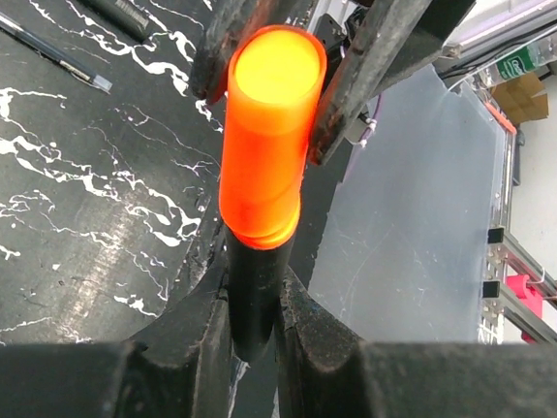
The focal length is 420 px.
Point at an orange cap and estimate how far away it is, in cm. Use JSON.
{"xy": [277, 68], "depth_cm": 6.9}
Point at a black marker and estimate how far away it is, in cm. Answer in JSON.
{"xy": [120, 16], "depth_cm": 38.3}
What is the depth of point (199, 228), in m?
0.41
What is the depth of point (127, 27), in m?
0.39
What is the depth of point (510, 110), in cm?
250.5
